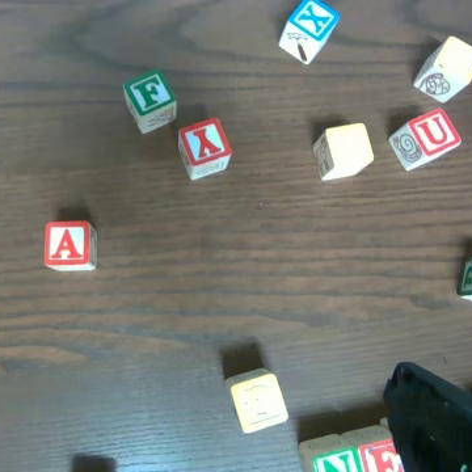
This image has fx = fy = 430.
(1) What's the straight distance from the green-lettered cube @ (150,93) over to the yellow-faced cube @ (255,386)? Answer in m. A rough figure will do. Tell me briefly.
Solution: Around 0.22 m, point to point.
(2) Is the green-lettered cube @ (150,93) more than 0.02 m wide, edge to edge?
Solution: Yep
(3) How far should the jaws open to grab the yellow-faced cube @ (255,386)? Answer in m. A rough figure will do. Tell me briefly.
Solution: Probably around 0.03 m.
